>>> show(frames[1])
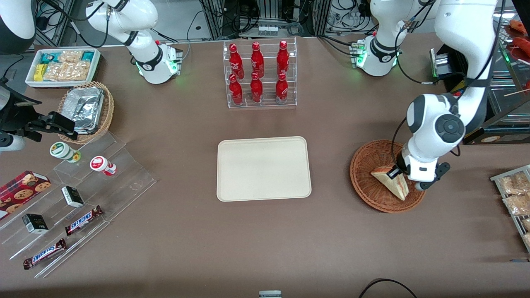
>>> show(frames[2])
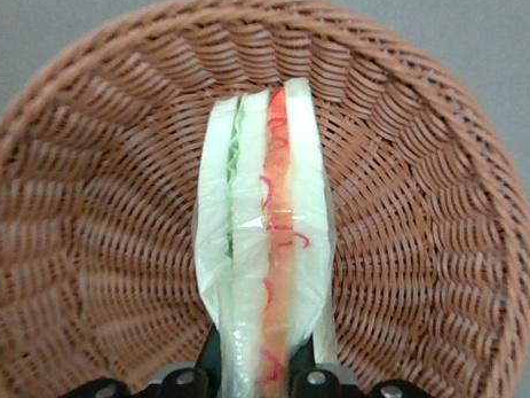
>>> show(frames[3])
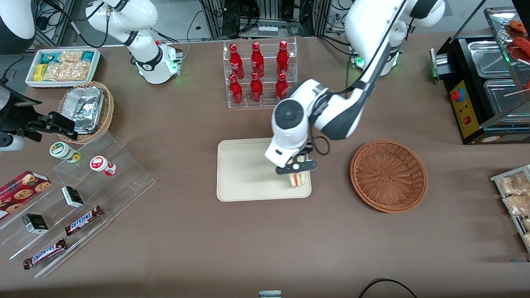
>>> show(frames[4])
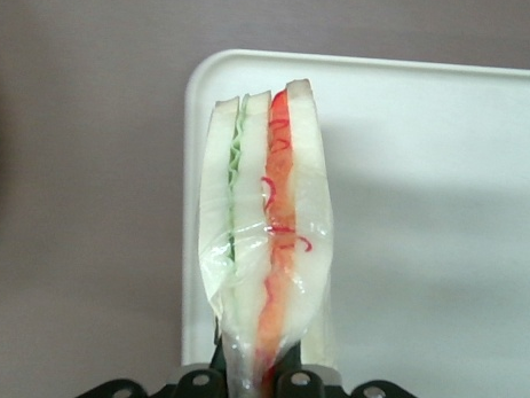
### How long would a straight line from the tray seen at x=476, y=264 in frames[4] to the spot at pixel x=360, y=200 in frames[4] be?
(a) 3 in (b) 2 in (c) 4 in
c

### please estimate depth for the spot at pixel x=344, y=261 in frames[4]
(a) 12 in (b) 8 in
a

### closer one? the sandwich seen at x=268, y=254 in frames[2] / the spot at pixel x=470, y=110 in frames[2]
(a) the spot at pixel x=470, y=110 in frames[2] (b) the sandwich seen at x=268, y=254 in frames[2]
b

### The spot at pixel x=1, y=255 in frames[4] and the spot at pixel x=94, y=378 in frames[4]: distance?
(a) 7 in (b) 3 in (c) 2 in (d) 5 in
d

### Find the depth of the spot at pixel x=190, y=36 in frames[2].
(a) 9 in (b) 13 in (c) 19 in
a

